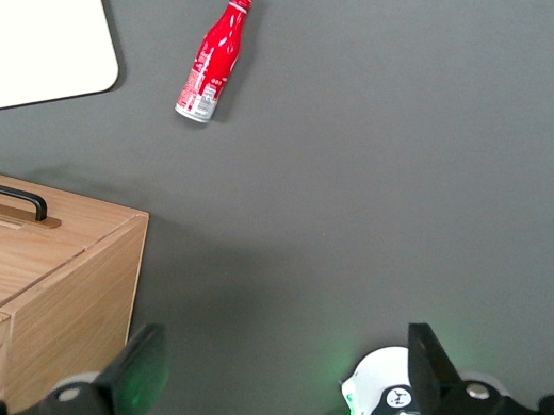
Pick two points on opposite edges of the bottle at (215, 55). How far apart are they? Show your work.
Actual size ~ 5.2 cm
Opposite edges: (199, 48), (234, 63)
Apparent size = sqrt((234 - 199)**2 + (63 - 48)**2) = 38 px
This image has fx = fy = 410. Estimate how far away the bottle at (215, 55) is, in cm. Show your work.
Distance = focal length * actual size / apparent size = 410 * 5.2 / 38 = 56.1 cm
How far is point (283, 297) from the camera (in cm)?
70.4
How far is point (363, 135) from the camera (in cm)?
63.7
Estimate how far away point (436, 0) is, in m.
0.59
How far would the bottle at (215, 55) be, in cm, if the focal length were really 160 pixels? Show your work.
Distance = focal length * actual size / apparent size = 160 * 5.2 / 38 = 21.9 cm
